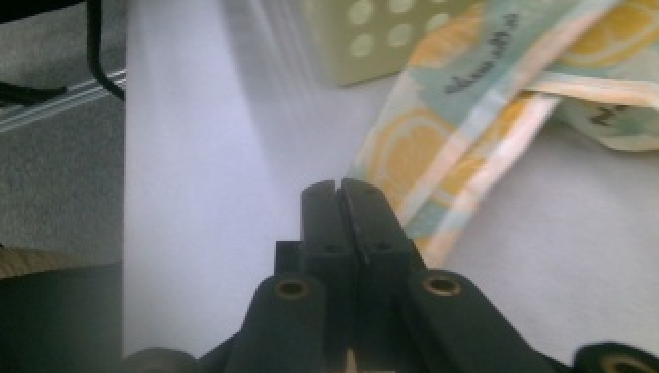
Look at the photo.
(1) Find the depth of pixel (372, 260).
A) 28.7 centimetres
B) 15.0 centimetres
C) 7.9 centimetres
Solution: C
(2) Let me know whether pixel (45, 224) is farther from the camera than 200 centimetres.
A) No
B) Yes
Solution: A
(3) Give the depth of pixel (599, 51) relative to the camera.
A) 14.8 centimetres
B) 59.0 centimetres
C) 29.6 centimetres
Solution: A
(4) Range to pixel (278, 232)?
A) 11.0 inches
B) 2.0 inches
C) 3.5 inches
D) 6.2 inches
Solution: D
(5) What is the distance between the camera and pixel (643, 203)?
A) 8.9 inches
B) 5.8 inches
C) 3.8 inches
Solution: B
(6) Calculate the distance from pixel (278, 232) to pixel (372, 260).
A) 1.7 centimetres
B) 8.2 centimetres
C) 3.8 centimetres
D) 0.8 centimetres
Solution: B
